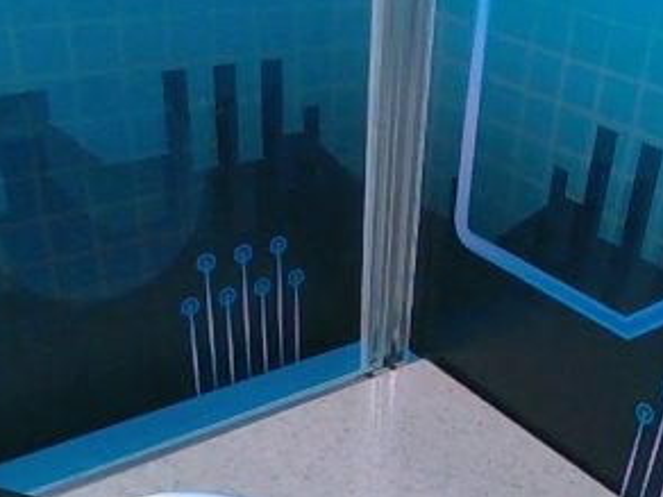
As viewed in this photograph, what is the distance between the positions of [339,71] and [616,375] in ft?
1.19

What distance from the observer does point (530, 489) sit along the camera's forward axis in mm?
732

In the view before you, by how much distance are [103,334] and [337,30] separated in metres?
0.33

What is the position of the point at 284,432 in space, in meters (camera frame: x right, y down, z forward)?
(-0.041, 0.166, 0.802)

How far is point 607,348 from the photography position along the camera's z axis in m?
0.71

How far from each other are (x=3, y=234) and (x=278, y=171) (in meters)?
0.24

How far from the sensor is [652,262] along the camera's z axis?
65.8cm

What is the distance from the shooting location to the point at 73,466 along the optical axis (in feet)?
2.54

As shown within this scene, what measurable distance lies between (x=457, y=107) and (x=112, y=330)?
0.36 m

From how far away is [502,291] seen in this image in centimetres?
81.0

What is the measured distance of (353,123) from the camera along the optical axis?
85.6cm

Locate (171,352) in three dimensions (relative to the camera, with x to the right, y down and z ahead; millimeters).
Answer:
(-144, 97, 836)

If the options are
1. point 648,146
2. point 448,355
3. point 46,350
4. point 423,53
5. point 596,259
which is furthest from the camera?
point 448,355

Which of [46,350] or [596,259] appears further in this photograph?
[46,350]

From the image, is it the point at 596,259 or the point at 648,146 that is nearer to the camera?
the point at 648,146

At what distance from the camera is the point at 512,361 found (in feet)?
2.68

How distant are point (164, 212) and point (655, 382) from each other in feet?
1.41

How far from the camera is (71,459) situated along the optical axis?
78.2cm

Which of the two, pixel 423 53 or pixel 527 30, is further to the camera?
pixel 423 53

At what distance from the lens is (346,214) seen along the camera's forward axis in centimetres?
89.0

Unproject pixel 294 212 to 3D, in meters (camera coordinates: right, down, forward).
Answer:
(-0.033, -0.032, 0.854)

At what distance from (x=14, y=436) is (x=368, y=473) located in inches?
11.81

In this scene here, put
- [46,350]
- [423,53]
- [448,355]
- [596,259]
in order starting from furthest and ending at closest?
[448,355] > [423,53] > [46,350] > [596,259]
